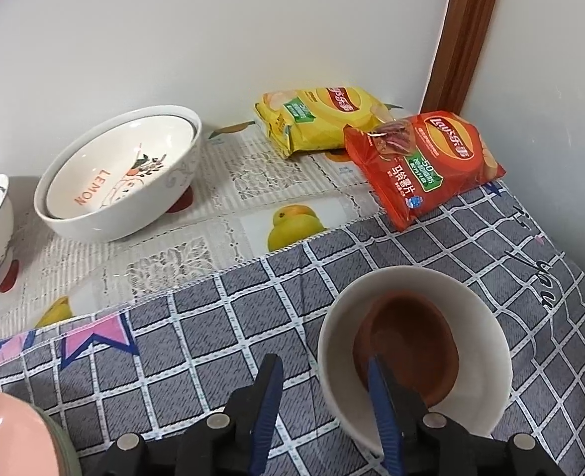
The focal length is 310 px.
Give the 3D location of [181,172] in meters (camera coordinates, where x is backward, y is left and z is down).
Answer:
(-0.255, 0.098, -0.060)

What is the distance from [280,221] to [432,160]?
16.6cm

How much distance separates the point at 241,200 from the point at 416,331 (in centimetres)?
21.1

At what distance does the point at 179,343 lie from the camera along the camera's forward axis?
0.21 meters

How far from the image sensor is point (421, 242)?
27.8 centimetres

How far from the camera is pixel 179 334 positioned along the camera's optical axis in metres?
0.21

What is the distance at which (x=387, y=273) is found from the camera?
185mm

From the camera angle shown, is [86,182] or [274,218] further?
[86,182]

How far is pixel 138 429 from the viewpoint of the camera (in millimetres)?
165

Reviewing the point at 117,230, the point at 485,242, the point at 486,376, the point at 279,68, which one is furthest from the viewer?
the point at 279,68

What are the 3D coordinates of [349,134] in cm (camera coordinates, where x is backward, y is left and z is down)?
(-30.9, -5.8, -11.2)

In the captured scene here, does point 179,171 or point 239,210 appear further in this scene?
point 239,210

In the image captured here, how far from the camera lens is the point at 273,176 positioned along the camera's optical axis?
1.104ft

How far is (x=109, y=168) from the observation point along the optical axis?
0.33 metres

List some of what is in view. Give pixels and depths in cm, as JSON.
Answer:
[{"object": "white bowl", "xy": [480, 333], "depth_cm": 16.6}, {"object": "brown bowl", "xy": [405, 353], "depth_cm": 17.8}]

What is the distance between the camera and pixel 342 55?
410 millimetres

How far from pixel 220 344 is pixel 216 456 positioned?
15.6 cm

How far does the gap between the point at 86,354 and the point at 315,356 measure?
0.618ft
